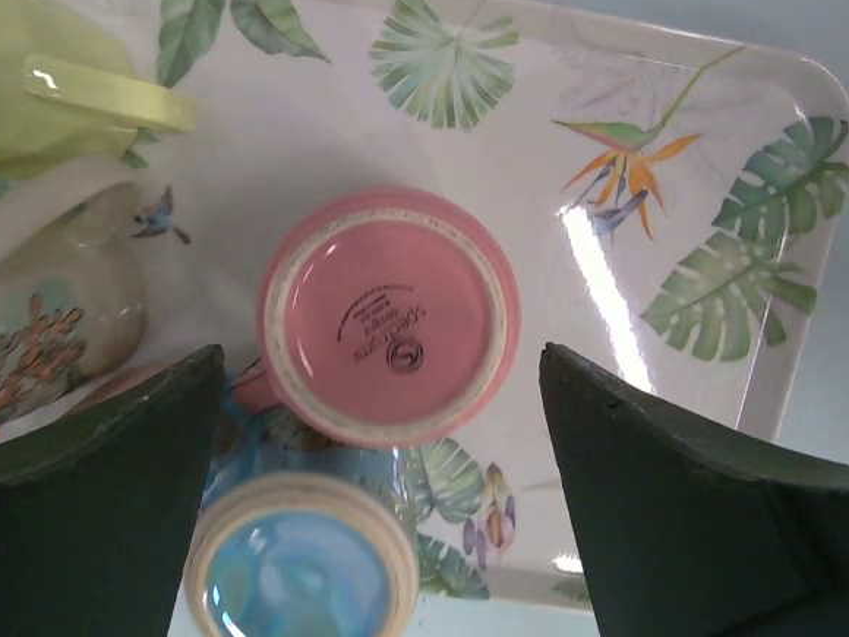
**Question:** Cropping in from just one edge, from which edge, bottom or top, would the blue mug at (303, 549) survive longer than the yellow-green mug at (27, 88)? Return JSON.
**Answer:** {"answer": "top"}

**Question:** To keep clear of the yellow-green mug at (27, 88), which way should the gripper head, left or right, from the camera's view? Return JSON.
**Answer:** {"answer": "right"}

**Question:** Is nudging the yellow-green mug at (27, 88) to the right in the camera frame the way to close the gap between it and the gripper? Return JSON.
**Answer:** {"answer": "yes"}

